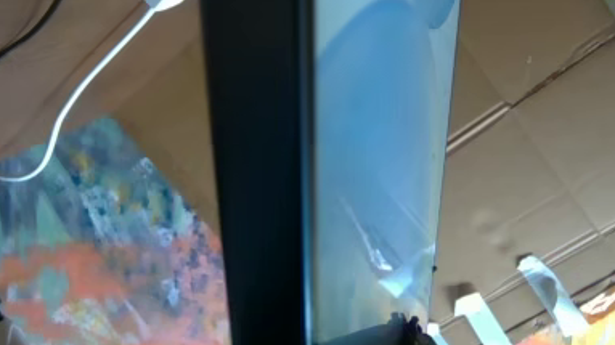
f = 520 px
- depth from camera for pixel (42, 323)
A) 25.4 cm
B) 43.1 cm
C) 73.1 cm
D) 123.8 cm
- D
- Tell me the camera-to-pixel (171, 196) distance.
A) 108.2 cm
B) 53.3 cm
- A
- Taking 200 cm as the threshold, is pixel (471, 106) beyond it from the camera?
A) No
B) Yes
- A
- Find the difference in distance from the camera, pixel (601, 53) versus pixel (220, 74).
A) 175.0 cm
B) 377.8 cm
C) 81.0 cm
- C
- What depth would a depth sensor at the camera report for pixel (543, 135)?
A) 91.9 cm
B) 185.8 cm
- A
